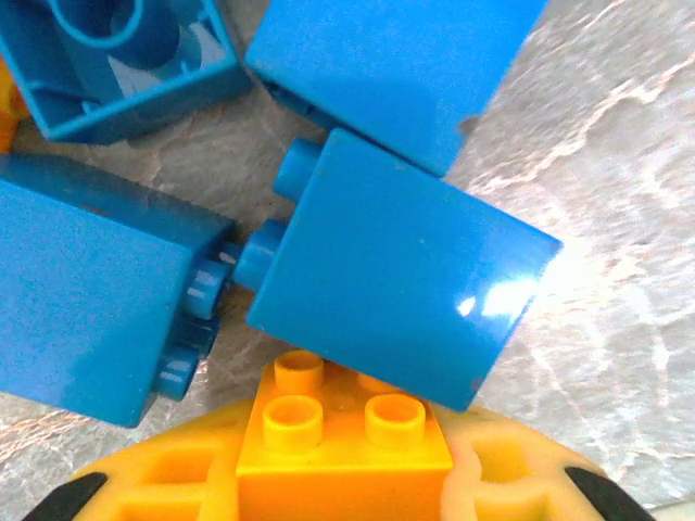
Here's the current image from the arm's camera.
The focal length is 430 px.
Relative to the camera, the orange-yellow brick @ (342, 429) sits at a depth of 64mm.
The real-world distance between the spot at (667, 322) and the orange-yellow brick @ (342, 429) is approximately 87mm.
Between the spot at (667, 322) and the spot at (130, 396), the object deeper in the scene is the spot at (667, 322).
